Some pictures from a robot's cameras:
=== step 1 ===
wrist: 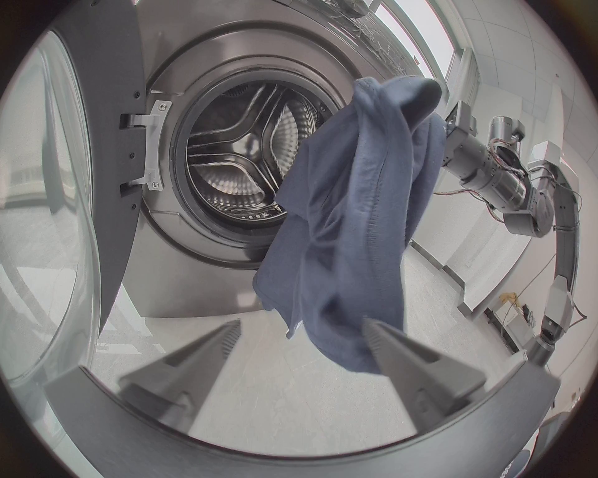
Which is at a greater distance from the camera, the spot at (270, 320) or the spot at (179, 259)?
Probably the spot at (270, 320).
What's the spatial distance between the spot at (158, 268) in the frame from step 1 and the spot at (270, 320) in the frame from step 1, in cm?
Roughly 39.5 cm.
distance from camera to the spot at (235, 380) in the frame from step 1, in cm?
The camera is 32.3 cm from the spot at (235, 380) in the frame from step 1.
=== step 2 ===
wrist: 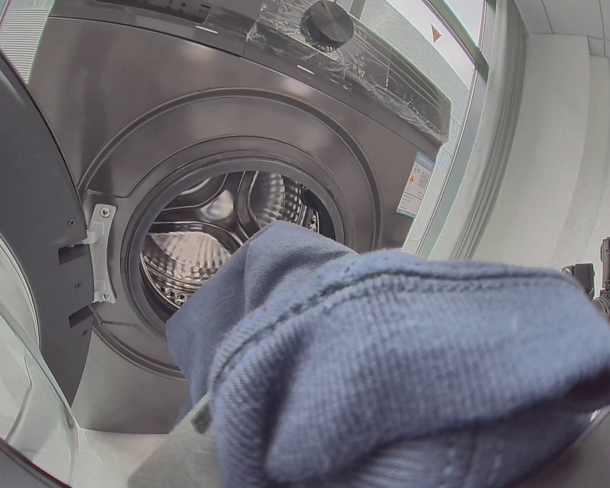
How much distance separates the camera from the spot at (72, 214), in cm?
The spot at (72, 214) sits about 14.3 cm away.
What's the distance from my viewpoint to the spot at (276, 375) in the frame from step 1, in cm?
It's 37.4 cm away.
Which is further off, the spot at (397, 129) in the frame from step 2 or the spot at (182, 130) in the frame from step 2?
Farther: the spot at (397, 129) in the frame from step 2
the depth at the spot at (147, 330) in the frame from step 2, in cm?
28.4 cm from the camera.
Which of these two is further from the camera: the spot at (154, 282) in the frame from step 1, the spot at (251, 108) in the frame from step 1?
The spot at (251, 108) in the frame from step 1, by depth.
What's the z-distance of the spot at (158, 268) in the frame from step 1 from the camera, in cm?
Somewhere near 26.3 cm.
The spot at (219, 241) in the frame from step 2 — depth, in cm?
Around 57.8 cm.
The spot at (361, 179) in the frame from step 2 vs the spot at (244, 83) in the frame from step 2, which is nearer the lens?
Pretty sure it's the spot at (244, 83) in the frame from step 2.
